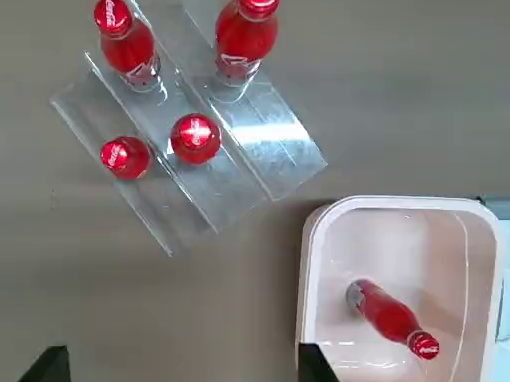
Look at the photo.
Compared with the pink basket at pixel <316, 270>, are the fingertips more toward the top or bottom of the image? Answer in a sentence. The fingertips are nearer the bottom of the image than the pink basket at pixel <316, 270>.
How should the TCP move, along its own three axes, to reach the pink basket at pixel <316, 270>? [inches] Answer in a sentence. Using the gripper's own axes, the move from the fingertips to the pink basket at pixel <316, 270> is 5.4 inches to the right, 2.0 inches down and 12.0 inches forward.
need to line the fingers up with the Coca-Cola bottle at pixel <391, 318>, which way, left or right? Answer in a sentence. The Coca-Cola bottle at pixel <391, 318> lies to the gripper's right.
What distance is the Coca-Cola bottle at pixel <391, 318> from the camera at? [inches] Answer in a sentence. The camera's distance to the Coca-Cola bottle at pixel <391, 318> comes out to 19.4 inches.
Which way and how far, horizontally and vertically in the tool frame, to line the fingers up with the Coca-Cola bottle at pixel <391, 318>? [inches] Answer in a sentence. The in-plane displacement from the gripper axis to the Coca-Cola bottle at pixel <391, 318> amounts to 9.5 inches to the right and 4.8 inches down.
